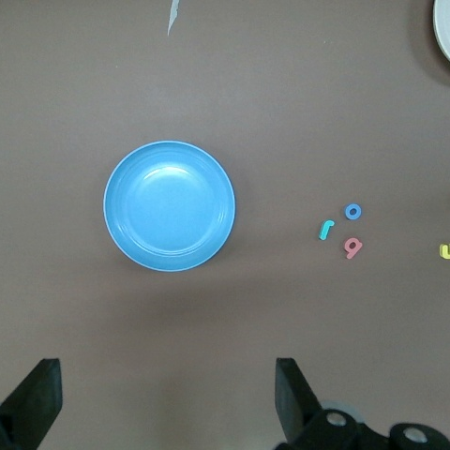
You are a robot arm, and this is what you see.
**Need to align with the blue plate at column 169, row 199: what's my horizontal and vertical correction?**
3 cm to the left and 7 cm up

**Does the TCP fall short of the blue plate after 25 cm along its heading?**
yes

